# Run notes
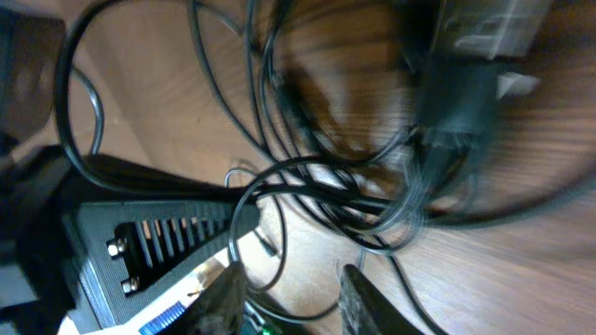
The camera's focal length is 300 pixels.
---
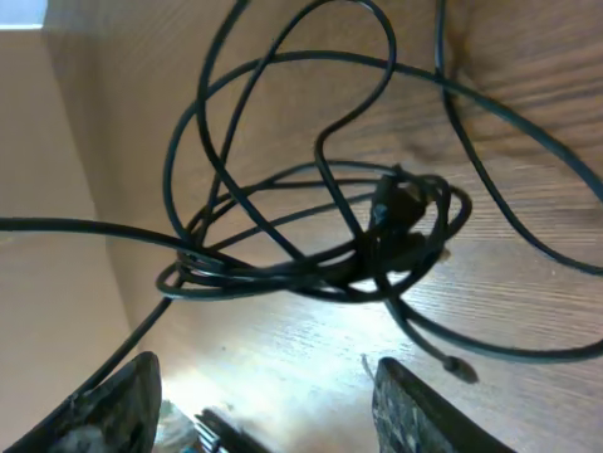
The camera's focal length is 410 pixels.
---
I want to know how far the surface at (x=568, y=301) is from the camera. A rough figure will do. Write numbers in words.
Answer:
nineteen centimetres
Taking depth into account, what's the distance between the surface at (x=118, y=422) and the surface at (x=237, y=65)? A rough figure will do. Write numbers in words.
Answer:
thirty centimetres
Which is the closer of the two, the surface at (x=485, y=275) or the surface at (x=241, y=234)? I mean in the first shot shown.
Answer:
the surface at (x=485, y=275)
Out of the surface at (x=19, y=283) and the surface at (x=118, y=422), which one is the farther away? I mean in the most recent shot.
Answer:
the surface at (x=19, y=283)
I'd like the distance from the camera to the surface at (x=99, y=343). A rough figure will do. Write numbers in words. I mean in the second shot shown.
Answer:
eighty-six centimetres
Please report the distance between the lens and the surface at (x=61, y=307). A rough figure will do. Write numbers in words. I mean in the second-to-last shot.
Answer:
eleven centimetres
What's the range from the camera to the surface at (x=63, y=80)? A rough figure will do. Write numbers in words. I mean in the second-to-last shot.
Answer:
twelve centimetres
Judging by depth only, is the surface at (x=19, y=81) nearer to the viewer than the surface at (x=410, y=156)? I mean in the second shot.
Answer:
no
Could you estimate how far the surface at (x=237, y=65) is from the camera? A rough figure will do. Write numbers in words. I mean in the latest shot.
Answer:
thirty-two centimetres
